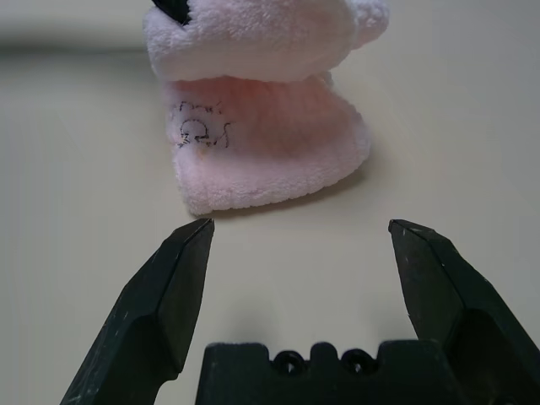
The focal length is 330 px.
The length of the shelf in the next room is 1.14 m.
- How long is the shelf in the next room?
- The shelf in the next room is 1.14 m long.
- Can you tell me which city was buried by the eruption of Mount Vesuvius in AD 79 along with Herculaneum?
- Pompeii was buried along with Herculaneum in that eruption.
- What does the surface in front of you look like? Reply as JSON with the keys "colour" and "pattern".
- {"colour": "off-white", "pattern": "plain"}
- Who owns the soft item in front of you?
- I can't tell who owns it from the photo.
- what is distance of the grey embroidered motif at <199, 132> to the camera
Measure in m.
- Around 0.233 m
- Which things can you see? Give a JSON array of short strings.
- ["fluffy pink fabric item with dark stitching", "black gripper jaws"]
